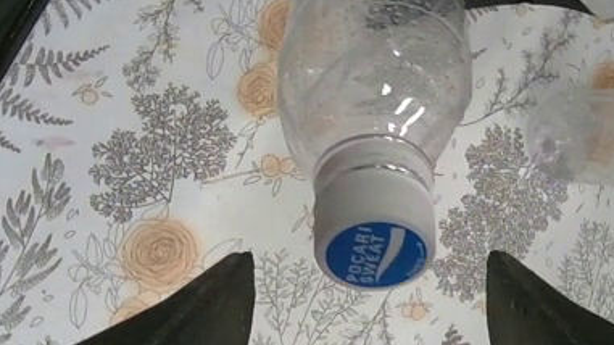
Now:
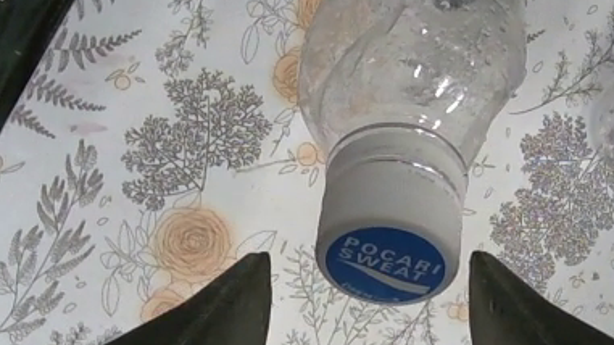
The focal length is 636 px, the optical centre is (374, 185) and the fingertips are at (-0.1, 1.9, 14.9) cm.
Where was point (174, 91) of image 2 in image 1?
[141, 105]
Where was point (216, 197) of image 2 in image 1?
[183, 208]
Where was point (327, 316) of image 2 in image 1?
[291, 320]
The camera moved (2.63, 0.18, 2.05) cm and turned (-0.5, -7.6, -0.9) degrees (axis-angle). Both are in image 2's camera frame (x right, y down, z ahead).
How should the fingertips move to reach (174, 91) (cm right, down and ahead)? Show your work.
Match in image 1: (141, 105)
Lens distortion: small
With the camera's turn undone = (141, 105) rotated by (0.5, 7.6, 0.9) degrees = (234, 100)
Parallax in x = 234 − 174 = 60 px
Pixels from centre = 234 − 374 = -140 px
Depth = (focal length × move right − pixels from centre × move ahead) ÷ parallax = (636 × 2.63 − (-140) × 2.05) ÷ 60 = (1672.68 − (-287)) ÷ 60 = 1959.68 ÷ 60 = 32.7 cm
Right of the camera = (x − centre x) × depth ÷ focal length = (174 − 374) × 32.7 ÷ 636 = -10.3 cm
Down from the camera = (y − centre y) × depth ÷ focal length = (91 − 185) × 32.7 ÷ 636 = -4.8 cm
From the fingertips = (right, down, depth) − fingertips = (-10.3, -4.8, 32.7) − (-0.1, 1.9, 14.9) = (-10.2, -6.7, 17.8) cm
Between the fingers? no
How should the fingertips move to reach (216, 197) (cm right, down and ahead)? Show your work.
Match in image 1: (183, 208)
Lens distortion: small
With the camera's turn undone = (183, 208) rotated by (0.5, 7.6, 0.9) degrees = (272, 200)
Parallax in x = 272 − 216 = 56 px
Pixels from centre = 272 − 374 = -102 px
Depth = (focal length × move right − pixels from centre × move ahead) ÷ parallax = (636 × 2.63 − (-102) × 2.05) ÷ 56 = (1672.68 − (-209.1)) ÷ 56 = 1881.78 ÷ 56 = 33.6 cm
Right of the camera = (x − centre x) × depth ÷ focal length = (216 − 374) × 33.6 ÷ 636 = -8.3 cm
Down from the camera = (y − centre y) × depth ÷ focal length = (197 − 185) × 33.6 ÷ 636 = 0.6 cm
From the fingertips = (right, down, depth) − fingertips = (-8.3, 0.6, 33.6) − (-0.1, 1.9, 14.9) = (-8.2, -1.3, 18.7) cm
Between the fingers? no
